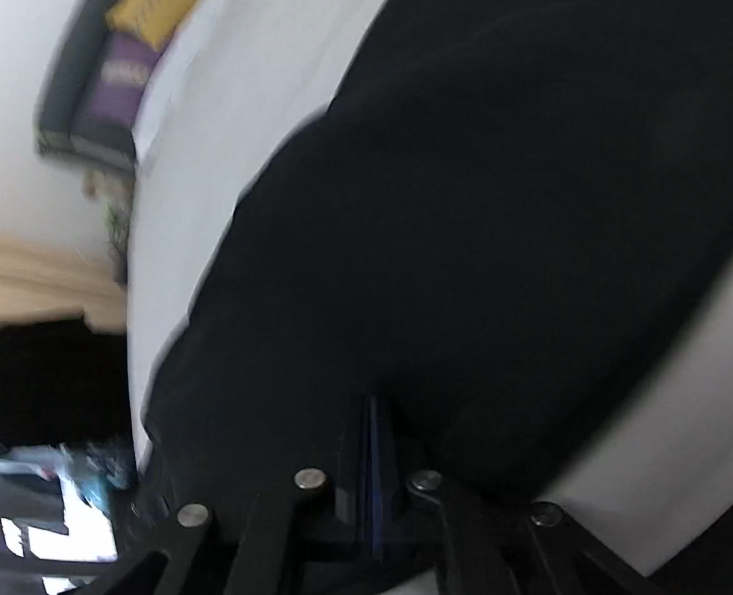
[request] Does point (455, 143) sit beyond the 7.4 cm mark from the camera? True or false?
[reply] True
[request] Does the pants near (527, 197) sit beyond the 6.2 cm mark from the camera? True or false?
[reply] True
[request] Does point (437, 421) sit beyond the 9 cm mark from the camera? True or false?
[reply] True
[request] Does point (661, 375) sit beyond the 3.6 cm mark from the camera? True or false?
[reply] True
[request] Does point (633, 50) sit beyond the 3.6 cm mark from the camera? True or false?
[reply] True
